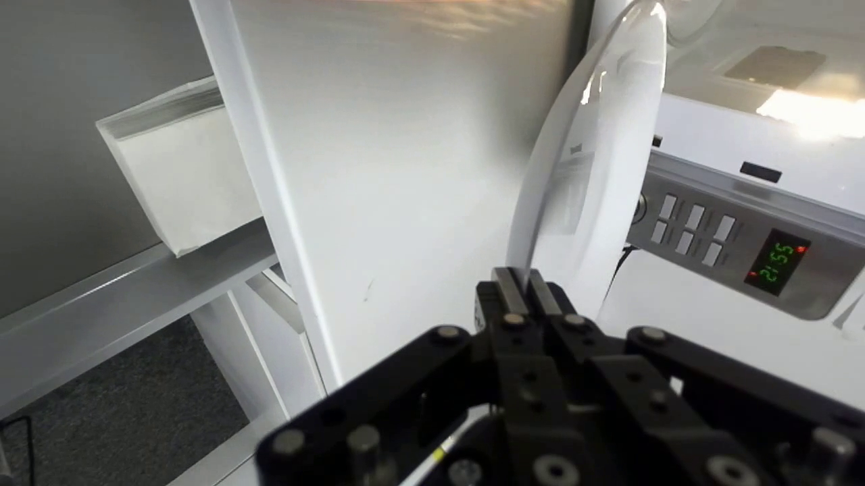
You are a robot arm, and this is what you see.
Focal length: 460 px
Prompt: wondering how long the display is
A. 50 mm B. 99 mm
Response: A

